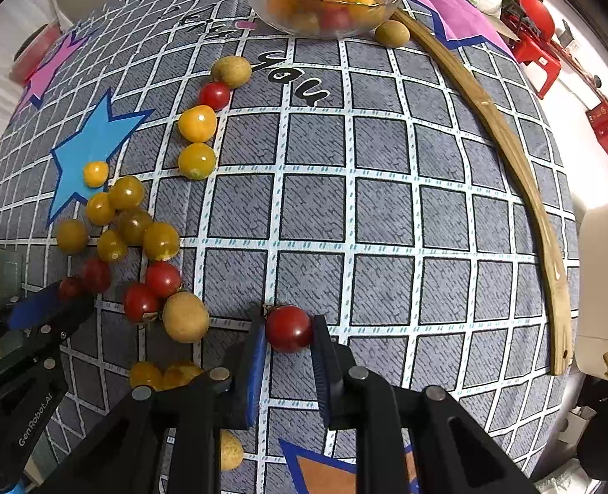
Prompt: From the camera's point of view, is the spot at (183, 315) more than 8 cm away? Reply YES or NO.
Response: YES

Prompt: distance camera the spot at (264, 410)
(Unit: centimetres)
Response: 11.9 cm

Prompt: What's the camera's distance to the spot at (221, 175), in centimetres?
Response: 13.8 cm

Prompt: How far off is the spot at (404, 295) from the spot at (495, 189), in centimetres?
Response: 10.1 cm

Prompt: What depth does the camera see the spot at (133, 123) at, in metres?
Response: 0.146 m

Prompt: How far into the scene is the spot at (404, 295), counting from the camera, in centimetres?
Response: 12.8 cm

